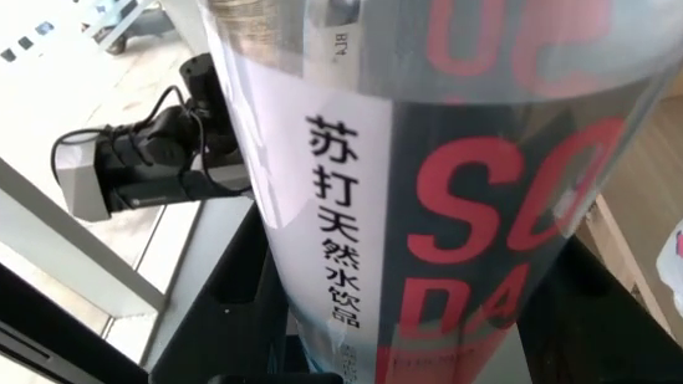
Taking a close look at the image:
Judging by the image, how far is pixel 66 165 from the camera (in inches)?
20.18

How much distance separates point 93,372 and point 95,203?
329 millimetres

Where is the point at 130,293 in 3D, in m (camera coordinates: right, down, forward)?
(-0.639, 0.311, 1.255)

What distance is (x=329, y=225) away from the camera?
0.206ft

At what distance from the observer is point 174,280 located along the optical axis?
4.907 feet

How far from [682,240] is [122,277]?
4.288 feet

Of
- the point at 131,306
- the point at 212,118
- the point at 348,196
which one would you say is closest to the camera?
the point at 348,196

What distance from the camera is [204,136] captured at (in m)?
0.48

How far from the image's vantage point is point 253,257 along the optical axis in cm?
9.5

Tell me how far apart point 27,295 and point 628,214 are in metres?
0.69

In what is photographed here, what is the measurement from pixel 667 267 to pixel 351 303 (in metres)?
0.48

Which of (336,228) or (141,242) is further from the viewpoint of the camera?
(141,242)

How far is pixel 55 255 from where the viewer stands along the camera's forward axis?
1.11 metres

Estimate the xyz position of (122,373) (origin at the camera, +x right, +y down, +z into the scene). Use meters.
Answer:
(-0.156, 0.130, 0.295)

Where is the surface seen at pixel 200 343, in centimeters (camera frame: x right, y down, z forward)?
(-2.5, 2.8, 7.5)

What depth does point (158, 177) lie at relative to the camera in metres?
0.53

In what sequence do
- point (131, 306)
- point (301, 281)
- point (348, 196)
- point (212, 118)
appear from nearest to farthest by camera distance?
point (348, 196), point (301, 281), point (212, 118), point (131, 306)

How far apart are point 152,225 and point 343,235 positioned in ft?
5.87

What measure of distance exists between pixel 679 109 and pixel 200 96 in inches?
30.47

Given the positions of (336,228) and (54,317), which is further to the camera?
(54,317)

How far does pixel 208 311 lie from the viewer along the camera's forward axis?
81 millimetres

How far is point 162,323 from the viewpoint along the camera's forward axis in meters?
1.37
